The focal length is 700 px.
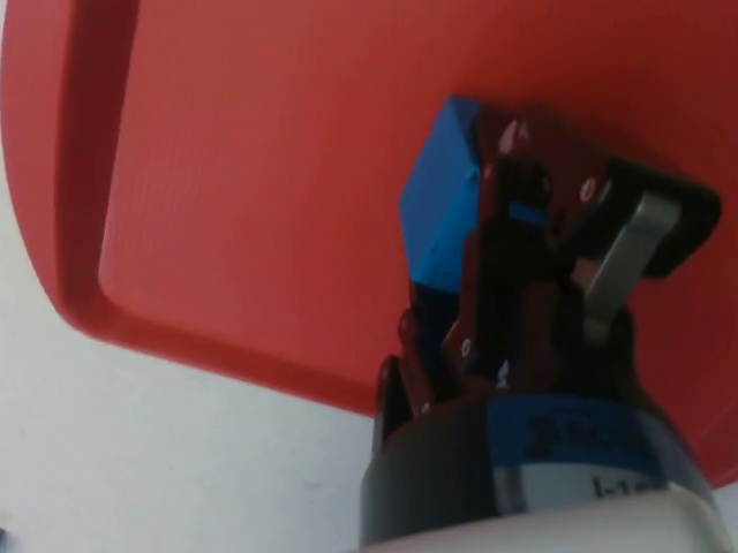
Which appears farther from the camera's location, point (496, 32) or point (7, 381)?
point (7, 381)

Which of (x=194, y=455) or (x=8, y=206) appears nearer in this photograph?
(x=8, y=206)

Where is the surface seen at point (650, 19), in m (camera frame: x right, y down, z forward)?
(0.100, -0.097, 0.253)

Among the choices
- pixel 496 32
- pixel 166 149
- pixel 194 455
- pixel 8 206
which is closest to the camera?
pixel 496 32

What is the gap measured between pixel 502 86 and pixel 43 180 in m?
0.181

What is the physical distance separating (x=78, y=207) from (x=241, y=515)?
0.762ft

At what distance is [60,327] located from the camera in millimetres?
356

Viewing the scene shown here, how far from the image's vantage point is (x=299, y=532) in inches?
17.70

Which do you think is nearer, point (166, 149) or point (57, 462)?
point (166, 149)

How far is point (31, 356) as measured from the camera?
36.9 centimetres

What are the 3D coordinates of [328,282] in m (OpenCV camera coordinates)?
(-0.020, -0.003, 0.329)

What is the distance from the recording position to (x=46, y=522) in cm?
45.4

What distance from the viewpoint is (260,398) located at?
38.0 cm

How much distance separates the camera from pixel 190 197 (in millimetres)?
305

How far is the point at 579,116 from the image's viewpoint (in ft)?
0.906

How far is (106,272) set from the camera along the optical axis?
330mm

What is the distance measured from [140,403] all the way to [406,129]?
216mm

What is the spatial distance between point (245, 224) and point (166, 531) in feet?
0.802

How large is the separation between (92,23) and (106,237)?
0.338ft

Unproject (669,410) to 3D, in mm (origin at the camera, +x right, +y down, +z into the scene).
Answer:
(155, 63, 368)

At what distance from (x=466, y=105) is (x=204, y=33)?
0.101 metres

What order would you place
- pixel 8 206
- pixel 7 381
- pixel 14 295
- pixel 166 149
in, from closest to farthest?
pixel 166 149
pixel 8 206
pixel 14 295
pixel 7 381

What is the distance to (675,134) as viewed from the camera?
278mm
